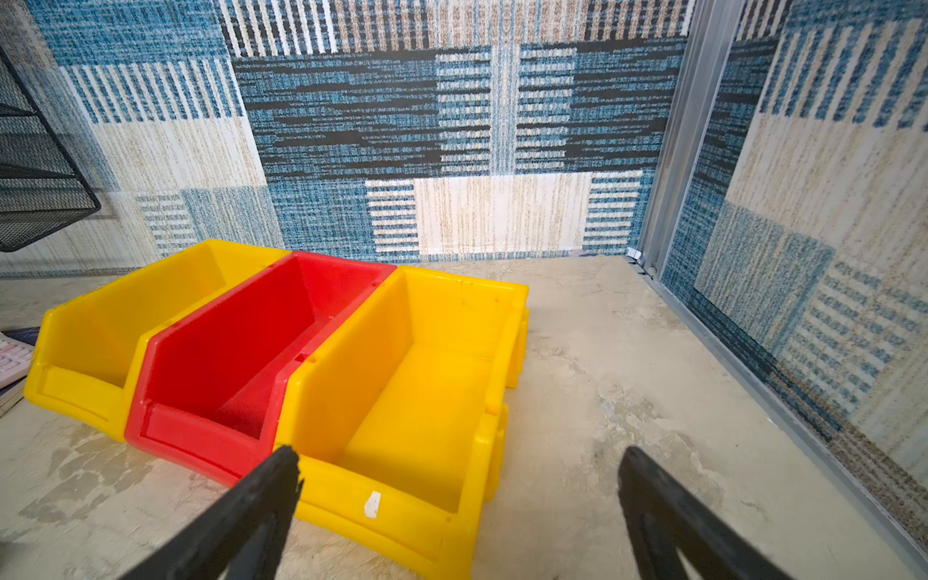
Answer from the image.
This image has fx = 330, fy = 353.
the red bin at (240, 361) depth (centimeters) ... 28.2
L/R of the red bin at (240, 361) w.r.t. gripper ... left
